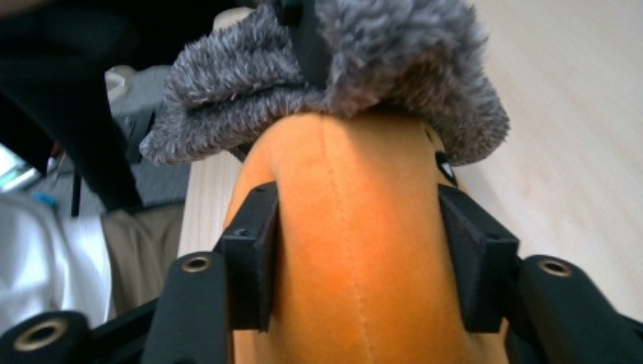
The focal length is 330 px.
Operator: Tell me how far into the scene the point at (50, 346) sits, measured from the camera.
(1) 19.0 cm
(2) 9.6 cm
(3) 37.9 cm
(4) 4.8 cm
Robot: 4
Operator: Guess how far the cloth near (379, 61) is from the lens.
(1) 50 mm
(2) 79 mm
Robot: 2
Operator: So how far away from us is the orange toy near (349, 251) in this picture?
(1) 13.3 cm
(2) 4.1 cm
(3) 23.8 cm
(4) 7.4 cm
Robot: 4
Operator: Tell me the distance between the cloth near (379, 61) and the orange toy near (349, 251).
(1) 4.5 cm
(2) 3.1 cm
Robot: 1
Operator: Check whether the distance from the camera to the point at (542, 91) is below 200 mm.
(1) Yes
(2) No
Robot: 2
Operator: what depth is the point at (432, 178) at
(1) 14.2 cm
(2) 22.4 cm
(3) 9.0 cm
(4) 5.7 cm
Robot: 3
